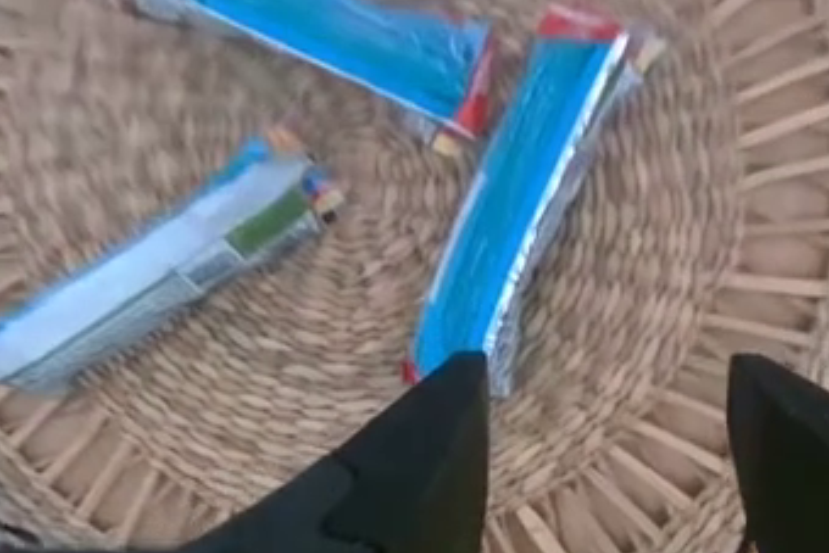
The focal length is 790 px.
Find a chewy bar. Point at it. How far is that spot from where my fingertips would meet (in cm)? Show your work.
Where the fingertips would meet: at (604, 406), depth ≈ 10.9 cm
Chewy bar: at (264, 205), depth ≈ 24.4 cm
Forward = object depth - fingertip depth = 24.4 - 10.9 = 13.5 cm
Right of the fingertips ≈ -9.3 cm
Down from the fingertips ≈ -3.9 cm
Distance = √(forward² + right² + down²) = √(13.5² + (-9.3)² + (-3.9)²) = 16.9 cm
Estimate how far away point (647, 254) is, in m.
0.266
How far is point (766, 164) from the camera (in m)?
0.264
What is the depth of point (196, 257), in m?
0.243
